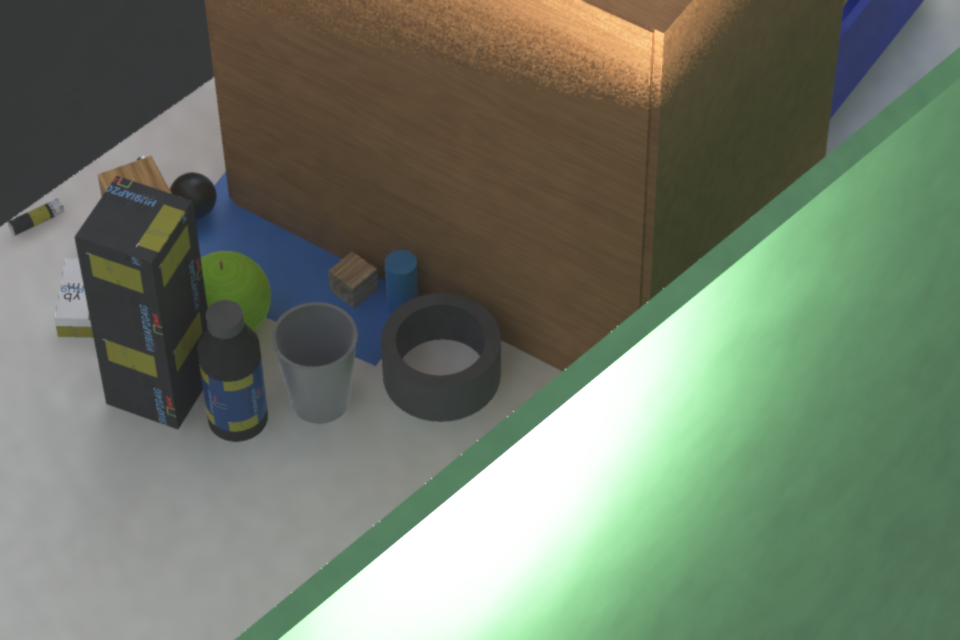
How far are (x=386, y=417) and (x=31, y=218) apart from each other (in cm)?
38.6

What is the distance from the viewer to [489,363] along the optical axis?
2414mm

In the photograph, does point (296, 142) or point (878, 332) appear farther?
point (296, 142)

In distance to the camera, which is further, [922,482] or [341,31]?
[922,482]

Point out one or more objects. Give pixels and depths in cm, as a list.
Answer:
- block (353, 279): 249.5 cm

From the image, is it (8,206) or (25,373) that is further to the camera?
(8,206)

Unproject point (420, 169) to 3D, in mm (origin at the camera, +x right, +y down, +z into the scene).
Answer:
(-49, -124, 2380)

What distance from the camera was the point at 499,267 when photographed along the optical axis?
7.915 feet

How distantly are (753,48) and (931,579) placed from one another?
2.302ft

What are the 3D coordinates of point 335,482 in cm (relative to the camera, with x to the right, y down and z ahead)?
(-12.0, 13.5, 239.9)

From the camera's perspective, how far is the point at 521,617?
2079 mm

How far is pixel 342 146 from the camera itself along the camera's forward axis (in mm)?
2424

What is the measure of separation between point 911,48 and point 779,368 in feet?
2.070

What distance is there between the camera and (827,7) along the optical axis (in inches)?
94.09

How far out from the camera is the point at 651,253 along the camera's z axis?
228.0cm

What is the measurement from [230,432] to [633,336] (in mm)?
558

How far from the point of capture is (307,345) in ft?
7.985

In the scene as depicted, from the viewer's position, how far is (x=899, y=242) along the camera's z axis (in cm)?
220.5
